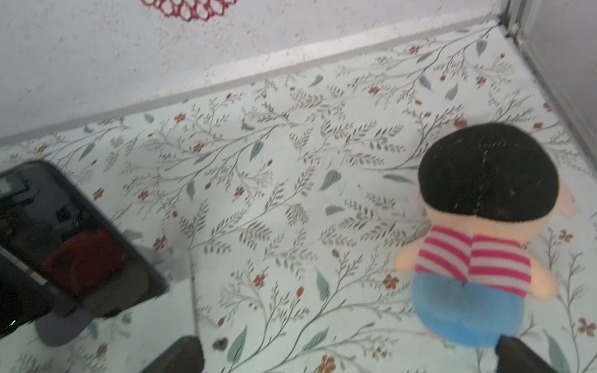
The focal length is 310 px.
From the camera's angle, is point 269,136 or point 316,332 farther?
point 269,136

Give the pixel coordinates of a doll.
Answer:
[482,234]

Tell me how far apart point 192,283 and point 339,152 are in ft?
0.71

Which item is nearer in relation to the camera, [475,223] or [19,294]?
[475,223]

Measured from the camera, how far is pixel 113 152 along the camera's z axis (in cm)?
52.2

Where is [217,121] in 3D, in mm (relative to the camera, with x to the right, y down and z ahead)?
(-115, -91, 488)

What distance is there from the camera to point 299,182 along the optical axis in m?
0.39

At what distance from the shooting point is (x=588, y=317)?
230mm

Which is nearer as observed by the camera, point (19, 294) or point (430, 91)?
point (19, 294)

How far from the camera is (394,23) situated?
1.577ft

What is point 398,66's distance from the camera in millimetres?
432

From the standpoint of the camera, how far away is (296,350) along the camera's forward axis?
0.30 metres

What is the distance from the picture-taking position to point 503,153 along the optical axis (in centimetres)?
21.5

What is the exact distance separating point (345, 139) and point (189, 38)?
0.966 feet

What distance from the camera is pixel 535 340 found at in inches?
9.34

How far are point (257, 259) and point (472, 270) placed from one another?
0.22 m

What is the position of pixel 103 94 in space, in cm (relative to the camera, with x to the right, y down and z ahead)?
(-32.3, -14.9, 59.2)

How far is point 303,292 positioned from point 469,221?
17.6cm
